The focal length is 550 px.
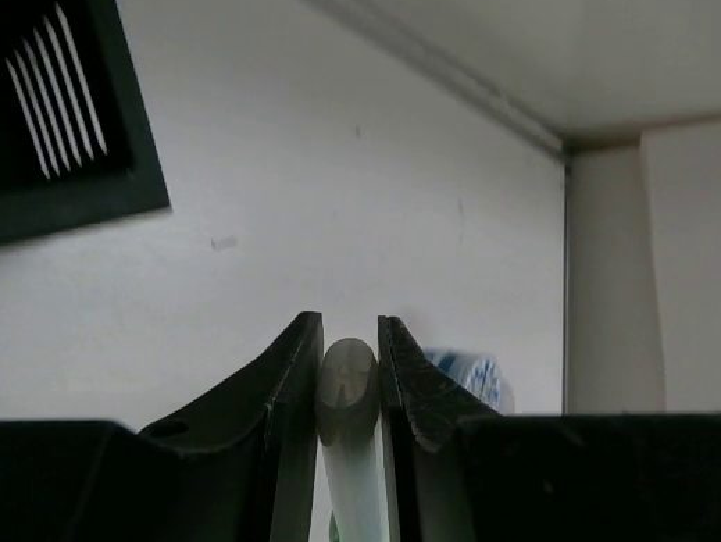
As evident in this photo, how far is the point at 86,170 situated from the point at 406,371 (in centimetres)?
17.3

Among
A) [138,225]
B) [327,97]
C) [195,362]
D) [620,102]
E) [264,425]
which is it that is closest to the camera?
[264,425]

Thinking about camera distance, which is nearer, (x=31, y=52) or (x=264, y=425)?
(x=264, y=425)

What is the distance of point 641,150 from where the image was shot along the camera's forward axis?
2.448 feet

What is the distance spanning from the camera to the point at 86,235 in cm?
30.2

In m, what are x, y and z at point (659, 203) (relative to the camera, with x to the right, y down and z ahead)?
(0.404, -0.091, 0.722)

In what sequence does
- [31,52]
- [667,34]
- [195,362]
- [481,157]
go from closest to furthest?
[31,52]
[195,362]
[667,34]
[481,157]

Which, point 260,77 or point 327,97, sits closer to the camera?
point 260,77

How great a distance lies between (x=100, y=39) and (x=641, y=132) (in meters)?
0.738

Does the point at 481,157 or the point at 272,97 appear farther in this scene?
the point at 481,157

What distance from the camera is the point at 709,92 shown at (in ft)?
1.960

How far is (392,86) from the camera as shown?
1.640ft

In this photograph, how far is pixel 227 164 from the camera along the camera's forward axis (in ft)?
1.209

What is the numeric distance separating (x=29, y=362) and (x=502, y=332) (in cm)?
48.1

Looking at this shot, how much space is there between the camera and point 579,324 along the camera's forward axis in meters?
0.805

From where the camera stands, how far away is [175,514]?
0.038 meters

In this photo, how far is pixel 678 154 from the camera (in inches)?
27.90

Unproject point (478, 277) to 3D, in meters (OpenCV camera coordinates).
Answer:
(0.129, 0.007, 0.592)

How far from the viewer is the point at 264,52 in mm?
395

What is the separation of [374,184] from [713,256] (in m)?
0.485

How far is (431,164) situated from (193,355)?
30.5cm

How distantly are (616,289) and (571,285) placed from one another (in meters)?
0.068

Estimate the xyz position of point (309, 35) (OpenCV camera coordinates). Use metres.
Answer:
(-0.040, -0.186, 0.427)
